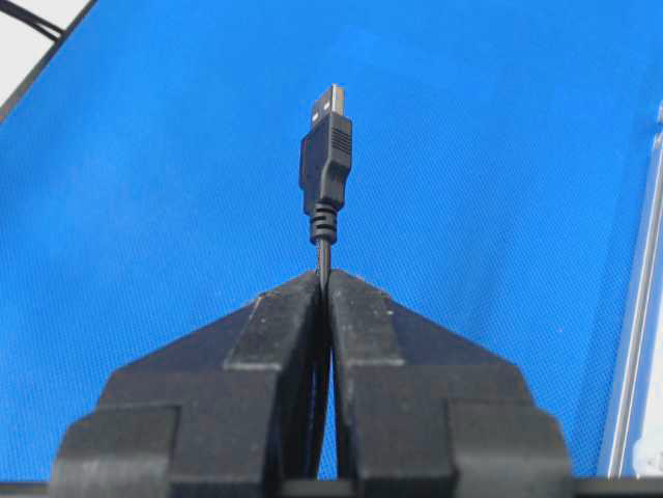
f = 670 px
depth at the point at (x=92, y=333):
23.3 cm.
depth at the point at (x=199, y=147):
27.2 cm.
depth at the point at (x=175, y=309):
23.9 cm.
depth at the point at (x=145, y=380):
9.2 cm.
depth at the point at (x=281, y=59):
29.6 cm.
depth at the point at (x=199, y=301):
24.1 cm.
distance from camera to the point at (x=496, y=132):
28.3 cm.
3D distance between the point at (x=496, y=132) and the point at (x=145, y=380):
22.5 cm.
